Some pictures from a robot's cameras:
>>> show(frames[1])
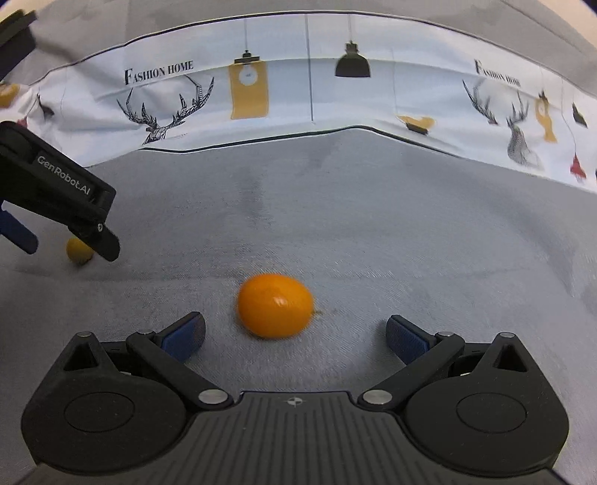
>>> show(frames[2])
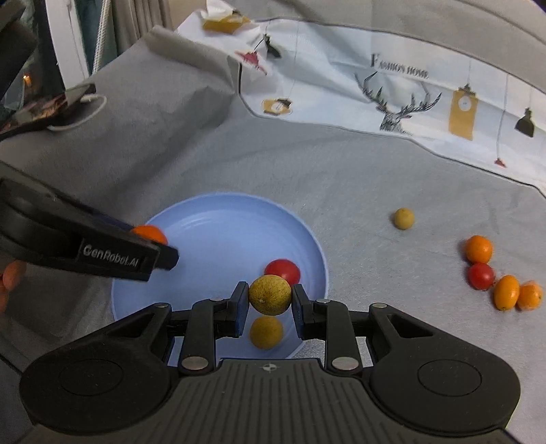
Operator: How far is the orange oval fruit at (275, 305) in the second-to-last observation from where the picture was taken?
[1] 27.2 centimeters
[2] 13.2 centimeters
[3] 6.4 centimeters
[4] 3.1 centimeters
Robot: 2
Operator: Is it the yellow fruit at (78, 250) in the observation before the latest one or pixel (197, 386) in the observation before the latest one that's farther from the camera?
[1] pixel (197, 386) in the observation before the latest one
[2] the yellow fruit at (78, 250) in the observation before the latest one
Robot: 2
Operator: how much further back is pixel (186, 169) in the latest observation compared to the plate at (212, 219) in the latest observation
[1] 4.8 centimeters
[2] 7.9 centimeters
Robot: 2
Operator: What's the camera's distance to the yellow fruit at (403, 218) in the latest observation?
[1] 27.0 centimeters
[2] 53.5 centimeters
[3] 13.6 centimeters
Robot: 1
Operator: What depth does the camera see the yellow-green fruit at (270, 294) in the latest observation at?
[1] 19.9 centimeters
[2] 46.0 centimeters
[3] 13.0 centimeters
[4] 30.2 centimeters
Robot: 3
